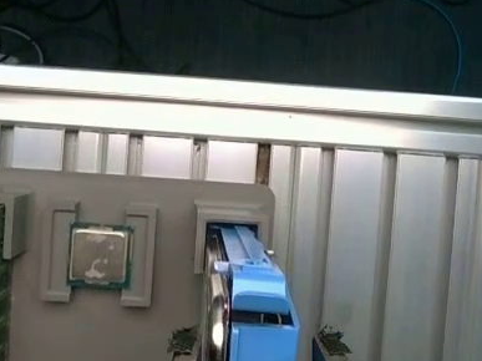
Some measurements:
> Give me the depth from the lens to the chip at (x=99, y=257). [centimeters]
28.4 cm
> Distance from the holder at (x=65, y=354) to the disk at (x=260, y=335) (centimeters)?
19.2 cm
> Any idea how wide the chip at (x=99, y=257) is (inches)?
1.4 in
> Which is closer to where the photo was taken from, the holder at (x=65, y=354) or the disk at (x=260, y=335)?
The disk
